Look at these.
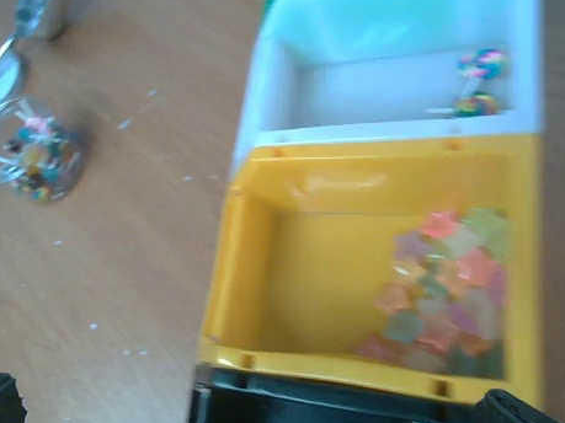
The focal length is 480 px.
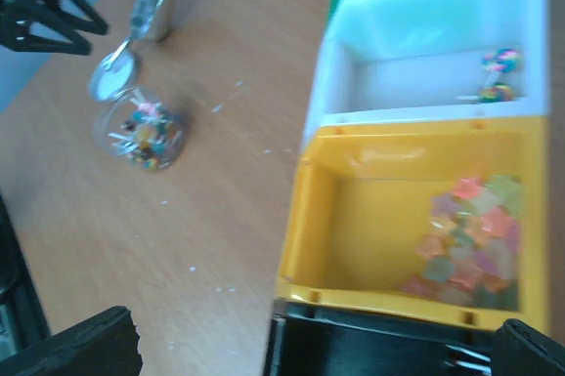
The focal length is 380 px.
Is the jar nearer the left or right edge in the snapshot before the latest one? left
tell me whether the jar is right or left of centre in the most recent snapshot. left
